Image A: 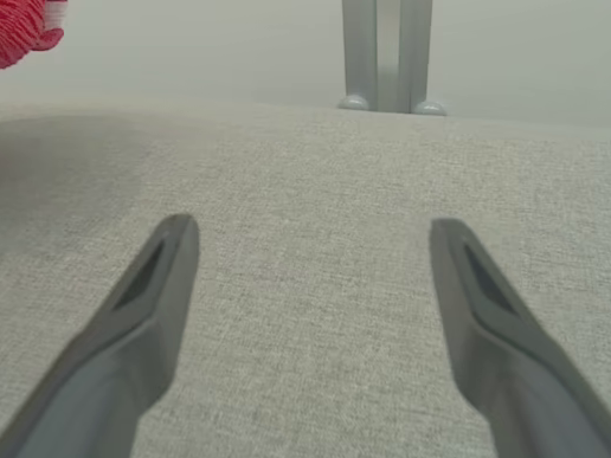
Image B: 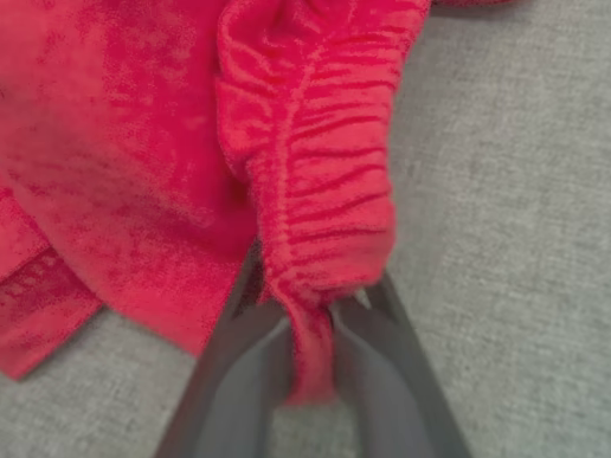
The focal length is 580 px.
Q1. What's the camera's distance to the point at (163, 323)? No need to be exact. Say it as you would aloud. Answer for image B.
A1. Ten centimetres

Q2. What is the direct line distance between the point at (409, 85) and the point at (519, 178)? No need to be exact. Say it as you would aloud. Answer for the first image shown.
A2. Thirty-eight centimetres

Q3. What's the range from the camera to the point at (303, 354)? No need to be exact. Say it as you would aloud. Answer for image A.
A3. Twenty-one centimetres

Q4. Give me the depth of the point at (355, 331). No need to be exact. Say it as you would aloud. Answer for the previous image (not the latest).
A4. Twenty-one centimetres

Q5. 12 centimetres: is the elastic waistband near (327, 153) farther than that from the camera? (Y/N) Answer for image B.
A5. N

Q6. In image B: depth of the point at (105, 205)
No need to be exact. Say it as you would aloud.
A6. Ten centimetres

